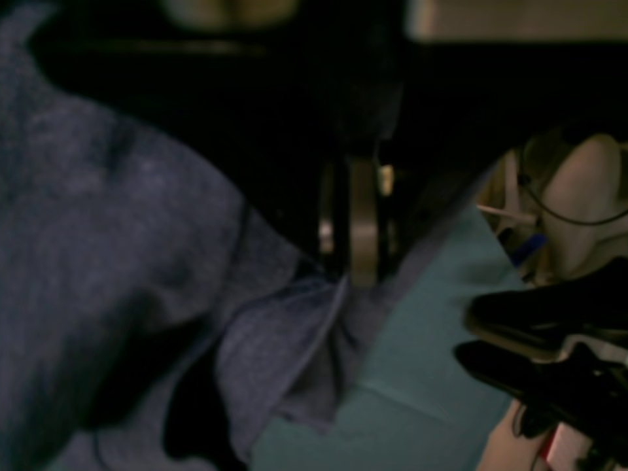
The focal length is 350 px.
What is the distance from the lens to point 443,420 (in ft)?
1.129

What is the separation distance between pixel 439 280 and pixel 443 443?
19.5cm

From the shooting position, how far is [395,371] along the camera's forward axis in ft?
0.924

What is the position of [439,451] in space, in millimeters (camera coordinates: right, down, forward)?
(130, 224, 354)

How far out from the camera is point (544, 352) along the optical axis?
163 mm

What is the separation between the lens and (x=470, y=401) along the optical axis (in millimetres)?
367

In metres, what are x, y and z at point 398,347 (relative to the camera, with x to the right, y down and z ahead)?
(0.068, 0.091, 0.276)

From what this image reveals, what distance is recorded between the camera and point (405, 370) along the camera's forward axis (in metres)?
0.289

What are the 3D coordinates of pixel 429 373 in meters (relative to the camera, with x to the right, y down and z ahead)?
(0.105, 0.126, 0.310)

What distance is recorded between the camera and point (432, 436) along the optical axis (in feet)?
1.117

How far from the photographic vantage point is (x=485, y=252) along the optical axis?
0.309m

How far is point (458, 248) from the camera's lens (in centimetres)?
28.8

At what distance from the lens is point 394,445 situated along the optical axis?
308mm
